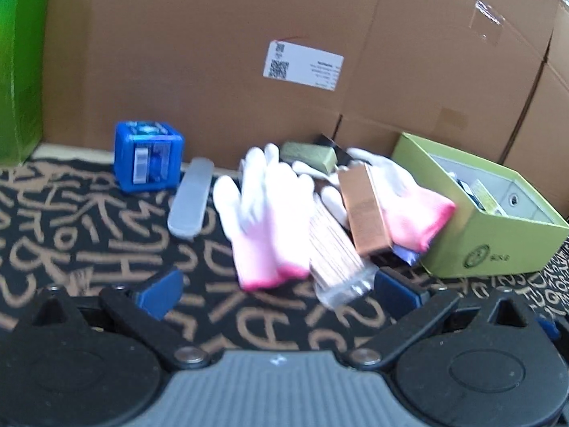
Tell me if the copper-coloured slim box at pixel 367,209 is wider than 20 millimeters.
yes
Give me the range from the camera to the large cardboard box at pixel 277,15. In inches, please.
10.2 inches
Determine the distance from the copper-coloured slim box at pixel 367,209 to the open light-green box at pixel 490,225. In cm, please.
12.6 centimeters
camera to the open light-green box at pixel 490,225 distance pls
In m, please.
0.232 meters
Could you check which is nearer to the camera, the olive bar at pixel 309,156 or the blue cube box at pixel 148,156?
the blue cube box
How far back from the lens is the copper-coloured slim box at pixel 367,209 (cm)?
26.3 centimeters
